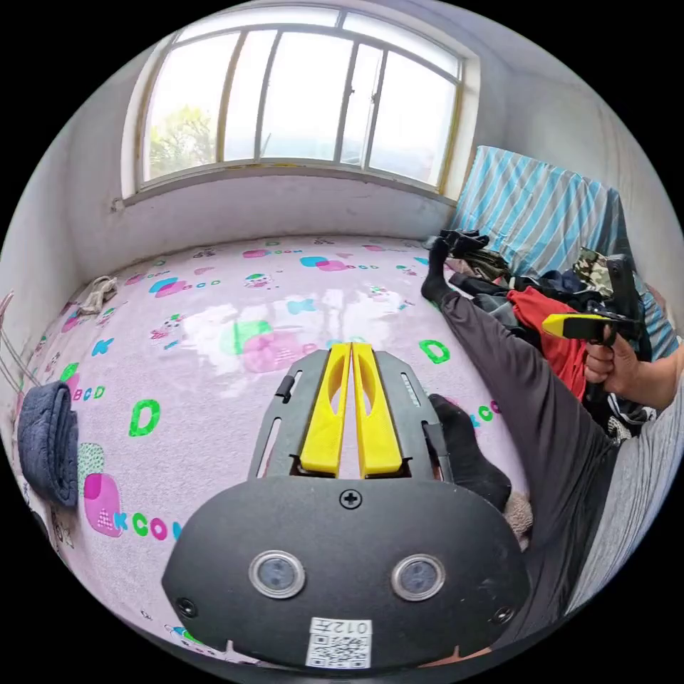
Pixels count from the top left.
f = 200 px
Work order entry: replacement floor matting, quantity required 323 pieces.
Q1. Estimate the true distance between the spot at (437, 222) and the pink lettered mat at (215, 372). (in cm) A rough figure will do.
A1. 173

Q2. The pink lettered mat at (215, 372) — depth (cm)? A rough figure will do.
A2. 33

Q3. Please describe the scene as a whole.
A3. The scene is a bright room with plain, pale walls, viewed through a wide circular lens. A soft covering printed with colourful letters and shapes lies across the floor, with a folded dark item at the left and a heap of garments at the right. A seated person's legs and one hand are visible on the right, and a dark gripper occupies the foreground.

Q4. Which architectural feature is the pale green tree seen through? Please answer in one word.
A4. Window

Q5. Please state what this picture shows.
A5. The picture shows a fisheye view from a gripper with yellow jaws, in a room where a person is sitting on a patterned floor covering and holding another yellow-tipped device.

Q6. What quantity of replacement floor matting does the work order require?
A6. The work order requires 323 pieces.

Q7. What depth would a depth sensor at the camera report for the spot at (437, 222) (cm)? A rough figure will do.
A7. 131

